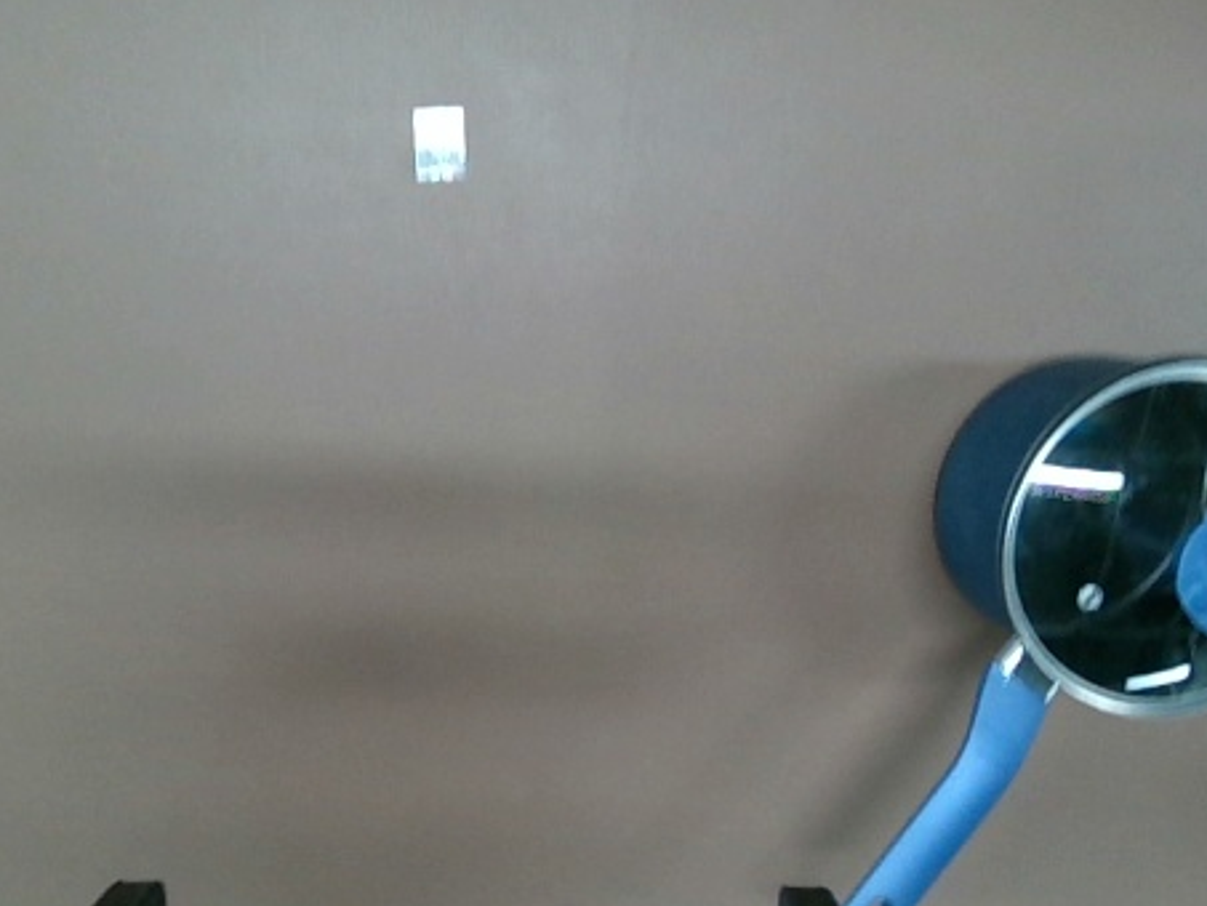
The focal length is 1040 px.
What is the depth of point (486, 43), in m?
0.494
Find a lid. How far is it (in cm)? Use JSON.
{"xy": [1176, 523], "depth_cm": 47.0}
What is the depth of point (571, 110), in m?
0.503
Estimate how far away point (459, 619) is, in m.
0.555
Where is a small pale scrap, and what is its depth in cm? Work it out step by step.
Position in the image: (440, 137)
Endpoints: (439, 107), (439, 182)
Span in the image = 182 - 107 = 75 px
Real span ~ 3.5 cm
Depth = focal length * real span / span in the image = 1040 * 3.5 / 75 = 48.5 cm
